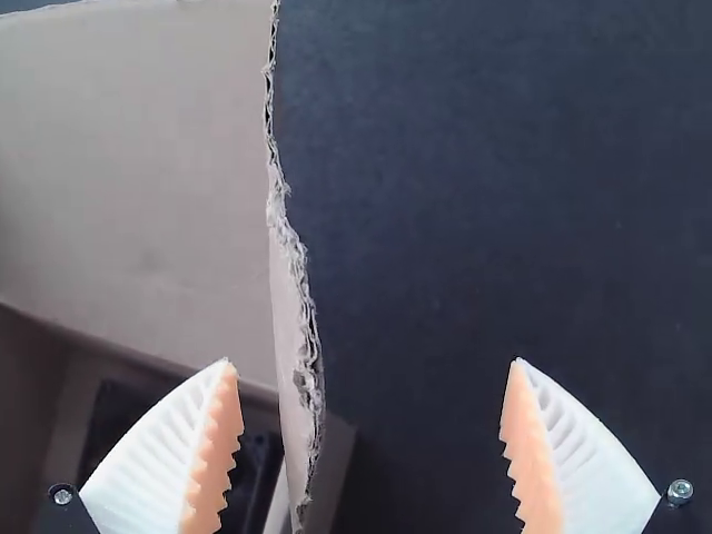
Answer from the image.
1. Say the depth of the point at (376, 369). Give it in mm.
Roughly 287 millimetres
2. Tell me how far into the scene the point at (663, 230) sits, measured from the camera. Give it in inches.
Roughly 11.4 inches
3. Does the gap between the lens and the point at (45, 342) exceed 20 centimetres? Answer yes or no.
Yes
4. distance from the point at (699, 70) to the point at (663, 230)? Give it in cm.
Roughly 13.3 centimetres
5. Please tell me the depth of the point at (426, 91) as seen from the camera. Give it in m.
Roughly 0.341 metres
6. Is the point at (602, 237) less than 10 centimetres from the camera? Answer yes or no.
No
